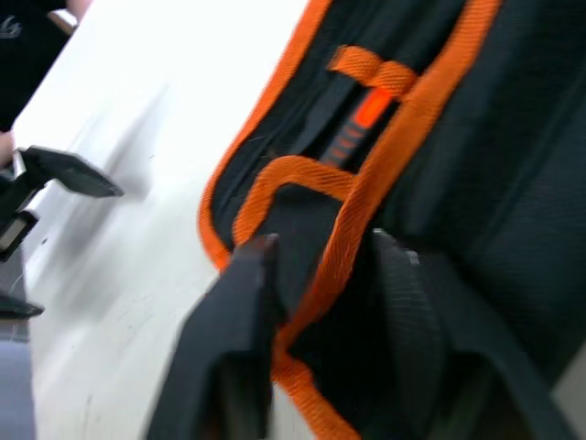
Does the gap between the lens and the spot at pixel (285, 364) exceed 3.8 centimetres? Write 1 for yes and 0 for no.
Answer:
1
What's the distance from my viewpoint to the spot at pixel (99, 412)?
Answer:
17.0 centimetres
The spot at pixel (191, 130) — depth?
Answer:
21.1 centimetres
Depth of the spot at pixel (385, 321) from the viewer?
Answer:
8.4 centimetres
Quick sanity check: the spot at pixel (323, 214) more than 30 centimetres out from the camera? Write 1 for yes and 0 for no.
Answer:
0
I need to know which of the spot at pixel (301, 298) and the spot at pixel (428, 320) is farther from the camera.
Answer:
The spot at pixel (301, 298)
